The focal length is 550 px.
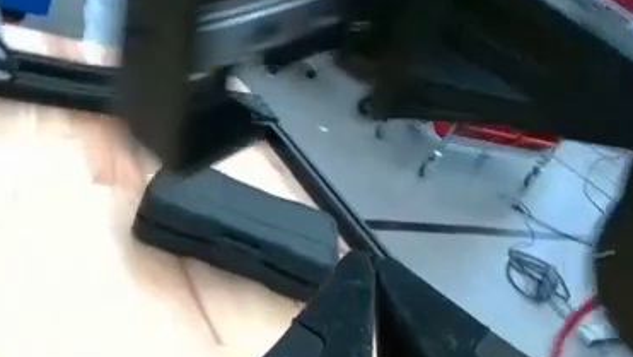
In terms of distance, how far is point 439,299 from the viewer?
3.34 inches

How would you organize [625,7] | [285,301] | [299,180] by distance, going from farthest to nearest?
1. [625,7]
2. [299,180]
3. [285,301]

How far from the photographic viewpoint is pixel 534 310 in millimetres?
2255

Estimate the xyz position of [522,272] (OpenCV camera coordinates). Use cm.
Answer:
(94.4, 43.0, 250.8)

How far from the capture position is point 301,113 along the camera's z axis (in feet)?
9.89

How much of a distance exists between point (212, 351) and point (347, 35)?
270mm

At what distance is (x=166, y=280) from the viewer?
38.8 cm

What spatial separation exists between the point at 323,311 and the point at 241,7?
0.05 metres

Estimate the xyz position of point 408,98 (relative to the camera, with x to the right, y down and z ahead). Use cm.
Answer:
(2.4, -2.1, 14.3)

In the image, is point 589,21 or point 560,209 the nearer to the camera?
point 589,21

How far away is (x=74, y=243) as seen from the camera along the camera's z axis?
0.38m

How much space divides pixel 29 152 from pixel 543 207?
3.41 meters

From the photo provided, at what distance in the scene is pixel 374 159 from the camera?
114.60 inches

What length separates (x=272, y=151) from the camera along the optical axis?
64.2 cm

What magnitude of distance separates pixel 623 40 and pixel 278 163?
51.1 centimetres

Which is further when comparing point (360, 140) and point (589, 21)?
point (360, 140)

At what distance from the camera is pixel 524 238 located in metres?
2.89

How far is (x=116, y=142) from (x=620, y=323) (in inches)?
18.50

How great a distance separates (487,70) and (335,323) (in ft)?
0.29

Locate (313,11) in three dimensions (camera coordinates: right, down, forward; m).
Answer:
(-0.001, -0.035, 0.116)

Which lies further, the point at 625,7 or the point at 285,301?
the point at 625,7

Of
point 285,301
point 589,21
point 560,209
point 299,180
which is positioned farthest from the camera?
point 560,209

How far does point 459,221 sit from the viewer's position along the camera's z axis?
2.71 m
